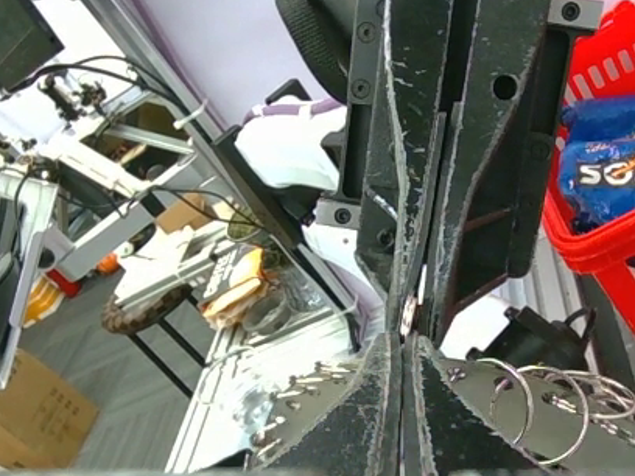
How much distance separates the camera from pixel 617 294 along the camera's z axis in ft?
1.39

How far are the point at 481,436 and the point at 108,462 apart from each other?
9.668 feet

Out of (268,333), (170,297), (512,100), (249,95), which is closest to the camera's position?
(512,100)

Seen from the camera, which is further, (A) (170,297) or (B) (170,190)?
(A) (170,297)

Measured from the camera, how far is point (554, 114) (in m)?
0.23

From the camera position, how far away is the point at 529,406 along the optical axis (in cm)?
46.8

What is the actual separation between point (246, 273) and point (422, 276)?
95.7cm

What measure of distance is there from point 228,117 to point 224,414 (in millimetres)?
414

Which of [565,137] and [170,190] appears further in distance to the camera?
[170,190]

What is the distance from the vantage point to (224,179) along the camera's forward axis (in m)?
0.81

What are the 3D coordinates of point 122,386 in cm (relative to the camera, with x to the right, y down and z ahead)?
(-90.1, 70.1, 326.2)

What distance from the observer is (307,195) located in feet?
1.94

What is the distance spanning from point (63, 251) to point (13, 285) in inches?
7.25

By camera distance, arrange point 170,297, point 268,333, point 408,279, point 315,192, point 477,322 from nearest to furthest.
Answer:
point 408,279 < point 477,322 < point 315,192 < point 268,333 < point 170,297

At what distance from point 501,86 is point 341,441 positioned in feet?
0.46

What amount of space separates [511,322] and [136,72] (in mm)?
478

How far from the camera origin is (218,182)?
2.662 feet

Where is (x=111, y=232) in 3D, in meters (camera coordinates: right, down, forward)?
(-0.231, -0.005, 0.803)

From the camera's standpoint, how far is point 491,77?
192 mm

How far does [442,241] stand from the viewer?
16.7cm

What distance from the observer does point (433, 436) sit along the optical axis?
87 mm

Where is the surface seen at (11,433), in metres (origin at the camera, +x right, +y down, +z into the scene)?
(-1.210, 0.786, 2.828)
